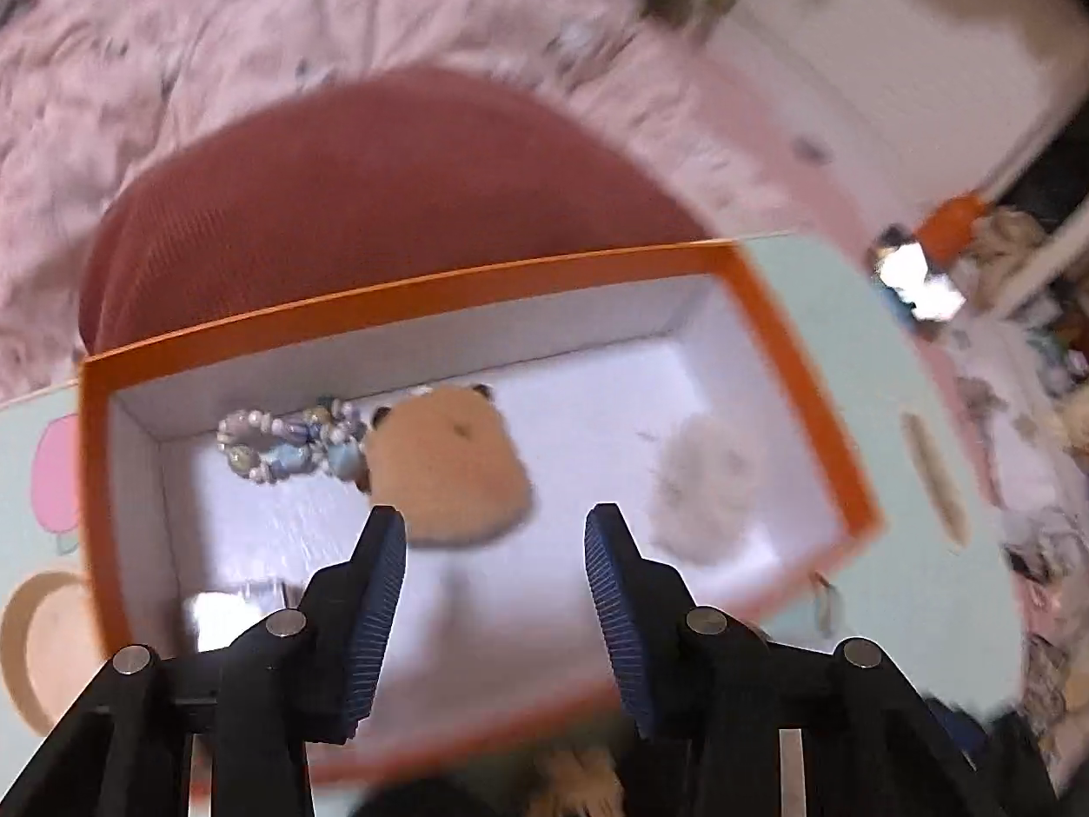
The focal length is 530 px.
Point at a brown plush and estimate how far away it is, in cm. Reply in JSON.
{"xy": [440, 452], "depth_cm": 17.2}
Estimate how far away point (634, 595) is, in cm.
8.2
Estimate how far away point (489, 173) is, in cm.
24.5
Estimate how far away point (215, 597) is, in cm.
14.3
